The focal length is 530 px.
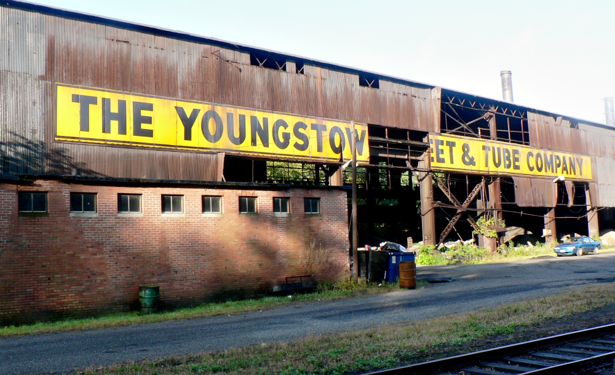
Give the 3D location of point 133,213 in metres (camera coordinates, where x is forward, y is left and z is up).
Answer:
(17.14, 5.69, -0.85)

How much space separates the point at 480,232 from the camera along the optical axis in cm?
3756

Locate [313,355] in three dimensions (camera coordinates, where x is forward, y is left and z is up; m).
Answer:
(9.12, -0.11, -2.92)

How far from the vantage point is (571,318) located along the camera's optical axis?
482 inches

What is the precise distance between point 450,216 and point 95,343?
103 ft

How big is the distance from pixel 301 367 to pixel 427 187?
26261mm

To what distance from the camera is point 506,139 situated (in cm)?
3897

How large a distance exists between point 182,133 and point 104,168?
3.53 m

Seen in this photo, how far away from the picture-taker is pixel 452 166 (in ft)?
112

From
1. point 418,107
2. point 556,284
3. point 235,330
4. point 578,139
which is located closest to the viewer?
point 235,330

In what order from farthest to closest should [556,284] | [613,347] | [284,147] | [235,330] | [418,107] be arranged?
[418,107] > [284,147] > [556,284] > [235,330] > [613,347]

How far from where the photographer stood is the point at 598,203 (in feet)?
146

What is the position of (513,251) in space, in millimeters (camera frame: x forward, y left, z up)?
(38125, -14924, -4662)

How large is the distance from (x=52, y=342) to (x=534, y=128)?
3712cm

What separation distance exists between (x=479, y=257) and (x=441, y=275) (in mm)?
9878

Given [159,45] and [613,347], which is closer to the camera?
[613,347]

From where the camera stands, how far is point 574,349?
8.96 m

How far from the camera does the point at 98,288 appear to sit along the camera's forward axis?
1612 centimetres

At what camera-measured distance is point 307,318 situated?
1454 cm

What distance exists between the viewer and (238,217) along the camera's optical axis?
63.6ft

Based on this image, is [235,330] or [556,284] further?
[556,284]

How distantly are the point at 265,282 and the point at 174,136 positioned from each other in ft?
22.6

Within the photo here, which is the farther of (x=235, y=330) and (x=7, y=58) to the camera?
(x=7, y=58)
